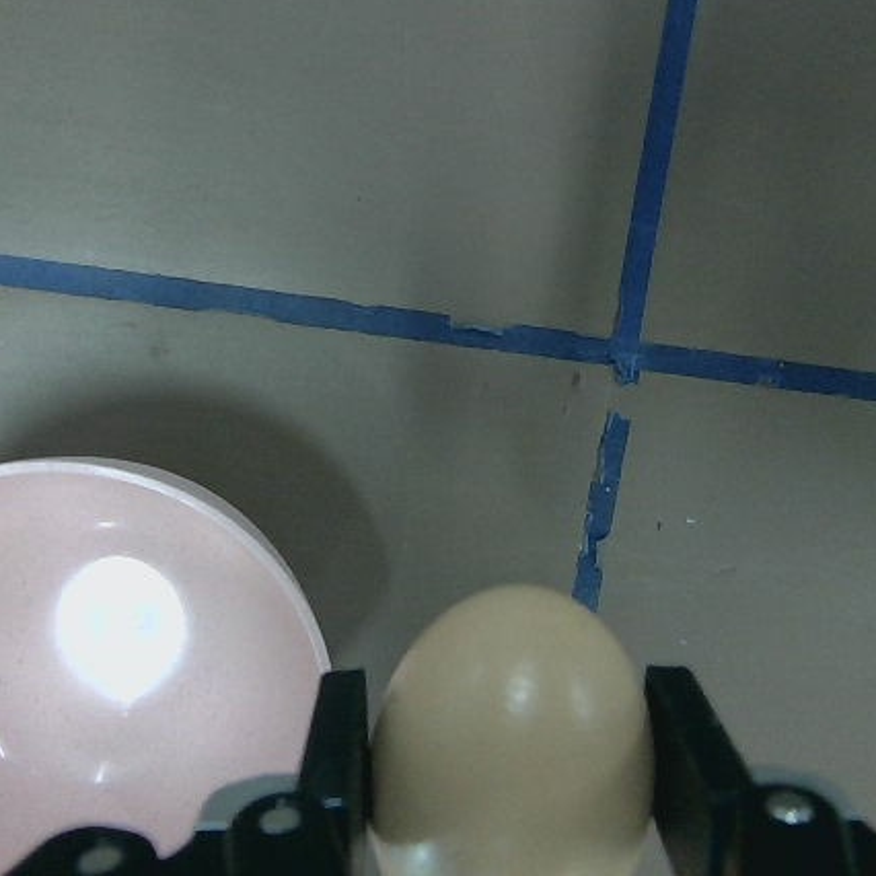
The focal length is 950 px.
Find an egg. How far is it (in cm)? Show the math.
Pixel: (513, 741)
Edge pixels: (375, 731), (648, 731)
Size in pixels = 648 - 375 = 273 px
Actual size ≈ 4.1 cm
Depth = focal length · actual size / size in pixels = 950 · 4.1 / 273 = 14.3 cm
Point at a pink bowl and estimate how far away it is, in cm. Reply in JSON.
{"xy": [50, 648], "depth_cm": 32.1}
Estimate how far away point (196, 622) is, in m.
0.322
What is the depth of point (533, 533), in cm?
33.7
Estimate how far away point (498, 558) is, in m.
0.338
